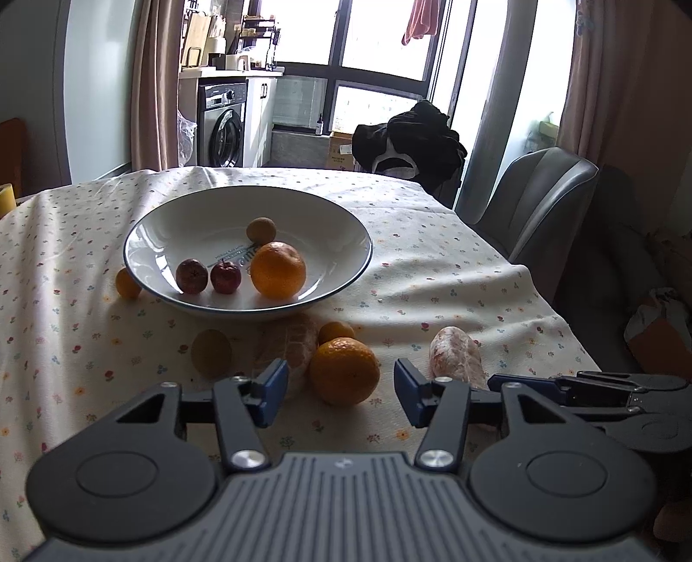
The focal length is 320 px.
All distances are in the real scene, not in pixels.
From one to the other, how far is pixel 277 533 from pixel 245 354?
17.1cm

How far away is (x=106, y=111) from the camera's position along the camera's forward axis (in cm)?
73.8

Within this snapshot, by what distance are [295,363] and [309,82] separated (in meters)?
2.919

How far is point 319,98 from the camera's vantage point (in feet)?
8.216

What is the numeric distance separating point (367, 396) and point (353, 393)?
0.010 metres

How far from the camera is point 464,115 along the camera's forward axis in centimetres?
155.6

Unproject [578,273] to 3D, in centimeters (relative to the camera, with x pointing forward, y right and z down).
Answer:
(107.4, 98.4, -6.4)

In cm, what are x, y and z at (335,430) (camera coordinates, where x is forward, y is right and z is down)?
(17.1, -0.3, 8.1)

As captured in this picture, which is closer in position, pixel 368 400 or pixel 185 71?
pixel 368 400

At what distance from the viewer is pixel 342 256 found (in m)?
0.276

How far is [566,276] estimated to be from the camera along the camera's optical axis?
1126 mm

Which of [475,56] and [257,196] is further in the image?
[475,56]

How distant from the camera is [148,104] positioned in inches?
35.19

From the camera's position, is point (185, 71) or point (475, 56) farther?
point (475, 56)

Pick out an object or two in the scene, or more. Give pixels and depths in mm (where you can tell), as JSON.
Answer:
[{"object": "black garment", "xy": [411, 138], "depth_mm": 1111}, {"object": "white bowl", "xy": [346, 224], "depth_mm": 301}, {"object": "brown kiwi", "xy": [261, 229], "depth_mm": 292}, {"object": "peeled pomelo segment", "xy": [454, 359], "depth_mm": 198}, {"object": "grey chair", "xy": [532, 207]}]

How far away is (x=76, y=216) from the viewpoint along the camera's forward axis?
1.018ft

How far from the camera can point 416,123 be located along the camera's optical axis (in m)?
1.105

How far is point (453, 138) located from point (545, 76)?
0.514 metres
